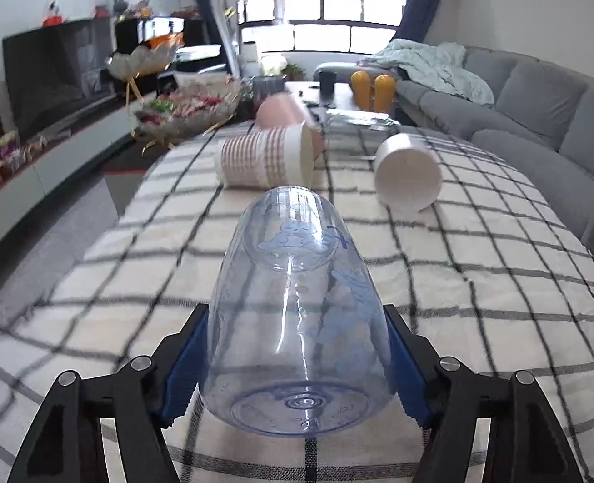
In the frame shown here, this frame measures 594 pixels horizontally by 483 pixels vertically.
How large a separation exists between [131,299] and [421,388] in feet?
0.639

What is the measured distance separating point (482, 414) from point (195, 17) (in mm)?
3697

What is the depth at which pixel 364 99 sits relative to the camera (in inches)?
47.73

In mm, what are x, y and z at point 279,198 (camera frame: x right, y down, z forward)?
(-9, -22, 141)

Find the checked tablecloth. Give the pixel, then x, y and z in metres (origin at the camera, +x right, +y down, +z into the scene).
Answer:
(503, 292), at (0.168, 0.042, 0.179)

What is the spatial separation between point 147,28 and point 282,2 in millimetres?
2543

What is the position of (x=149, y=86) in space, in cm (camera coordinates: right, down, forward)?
(-125.0, -131.2, 185.8)

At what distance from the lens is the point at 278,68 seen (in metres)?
4.021

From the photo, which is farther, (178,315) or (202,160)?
(202,160)

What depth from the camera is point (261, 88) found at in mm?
716

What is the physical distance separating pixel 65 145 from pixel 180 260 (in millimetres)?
1560

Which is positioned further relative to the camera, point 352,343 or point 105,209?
point 105,209

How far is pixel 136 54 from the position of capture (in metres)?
0.435

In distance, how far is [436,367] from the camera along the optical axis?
7.3 cm

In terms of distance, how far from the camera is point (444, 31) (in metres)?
2.226

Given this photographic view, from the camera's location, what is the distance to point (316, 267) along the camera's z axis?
0.331ft

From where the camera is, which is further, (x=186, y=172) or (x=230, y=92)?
(x=230, y=92)

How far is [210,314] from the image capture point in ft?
0.331

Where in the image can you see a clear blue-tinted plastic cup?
(298, 310)
